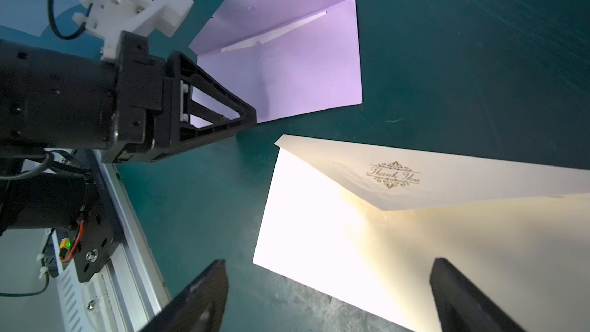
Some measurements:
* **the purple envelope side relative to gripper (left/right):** left
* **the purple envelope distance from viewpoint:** 26.8 cm
